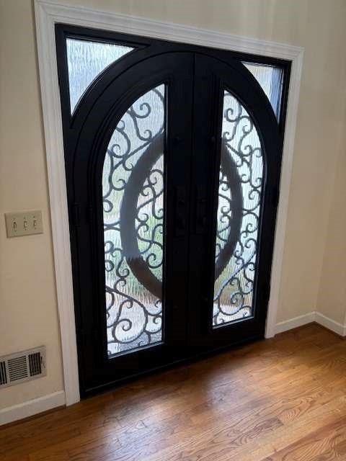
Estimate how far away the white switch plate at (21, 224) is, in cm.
162.2
